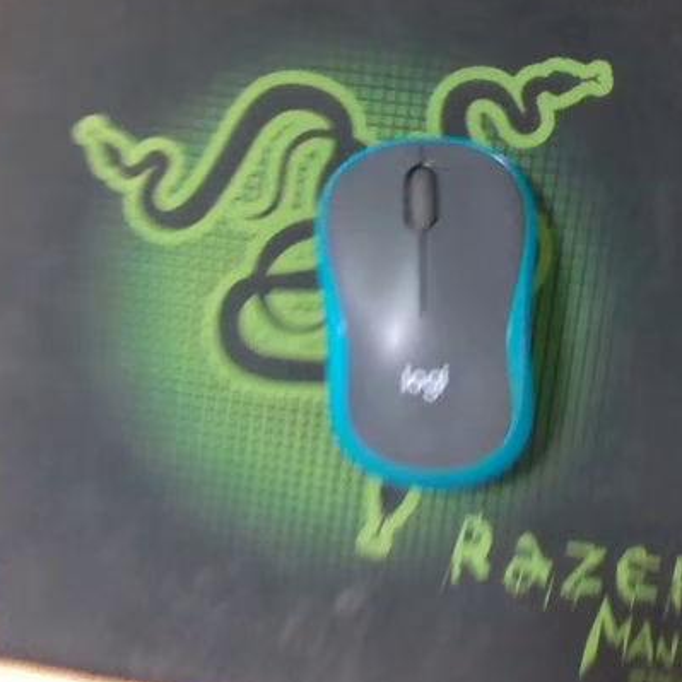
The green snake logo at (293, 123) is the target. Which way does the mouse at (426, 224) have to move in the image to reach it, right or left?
Left

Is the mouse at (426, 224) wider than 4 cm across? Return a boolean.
True

